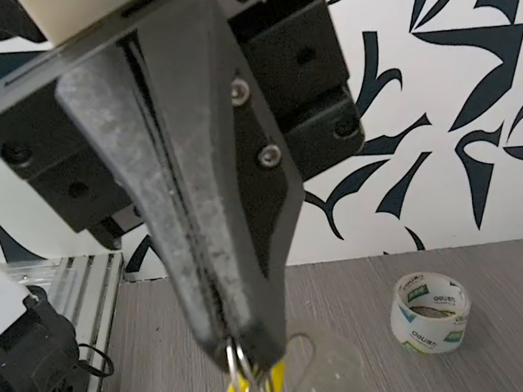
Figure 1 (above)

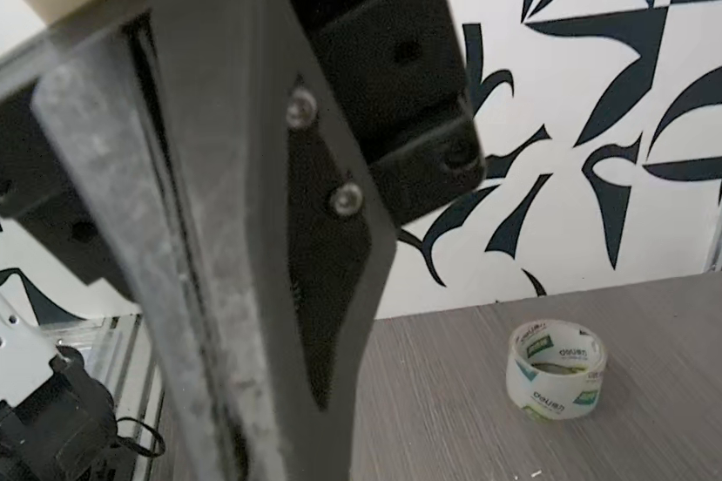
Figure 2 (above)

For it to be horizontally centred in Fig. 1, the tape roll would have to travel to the left.
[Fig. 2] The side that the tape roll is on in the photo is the right.
